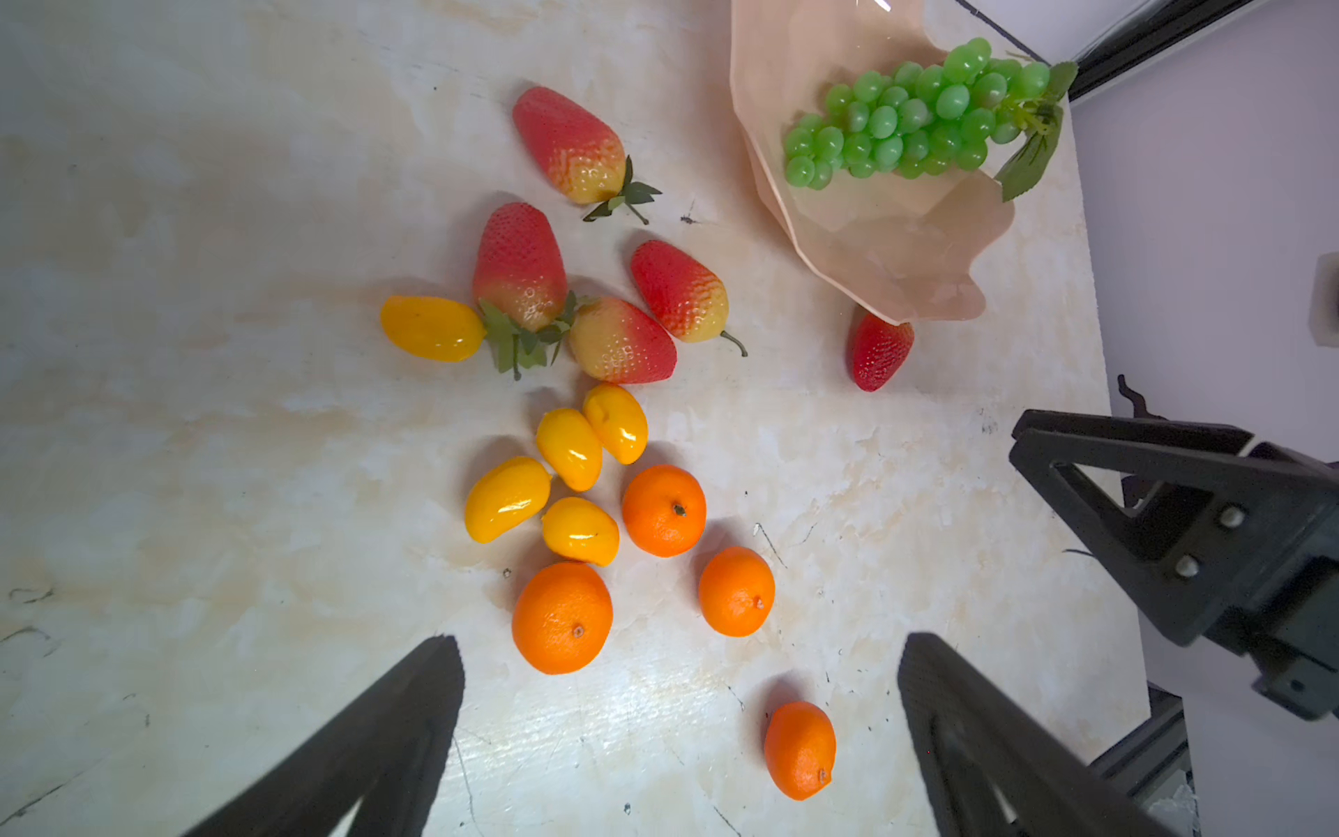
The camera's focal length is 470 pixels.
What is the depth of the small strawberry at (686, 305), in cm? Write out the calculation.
Actual size ≈ 3.8 cm
Endpoints: (663, 325), (719, 280)
Size in the image = sqrt((719 - 663)^2 + (325 - 280)^2) = 72 px
Distance from the camera = focal length * actual size / size in the image = 470 * 3.8 / 72 = 24.8 cm
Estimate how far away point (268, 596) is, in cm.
17.1
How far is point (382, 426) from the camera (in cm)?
19.3
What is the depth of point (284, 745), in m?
0.169
